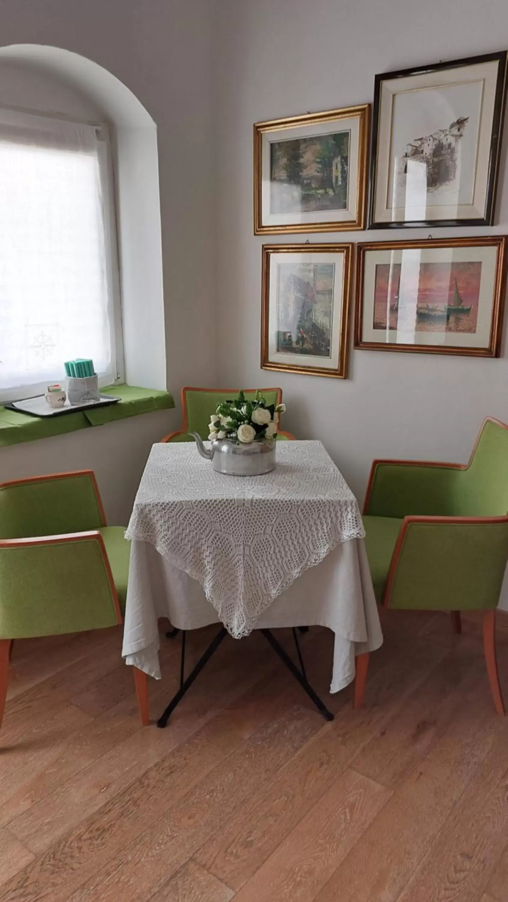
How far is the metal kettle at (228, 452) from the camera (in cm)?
220.5
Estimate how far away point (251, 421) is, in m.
2.193
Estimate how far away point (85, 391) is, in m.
3.064
